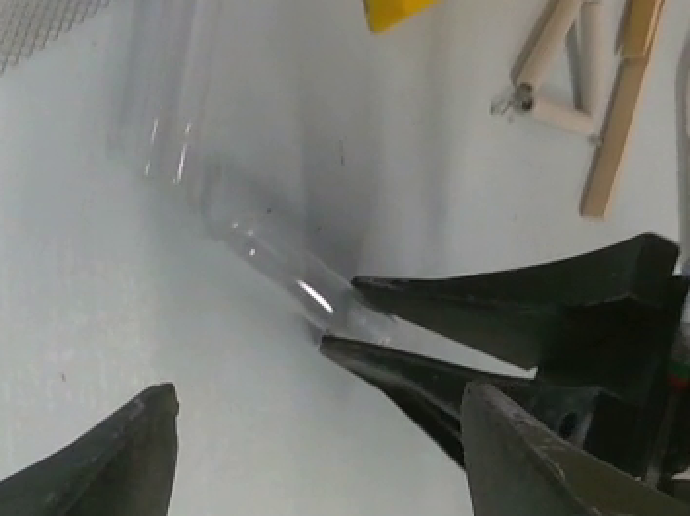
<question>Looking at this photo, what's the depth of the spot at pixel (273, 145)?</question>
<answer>26.5 centimeters</answer>
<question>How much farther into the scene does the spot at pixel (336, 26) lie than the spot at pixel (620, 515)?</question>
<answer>19.8 centimeters</answer>
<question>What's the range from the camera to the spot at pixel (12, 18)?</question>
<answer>20.1 centimeters</answer>
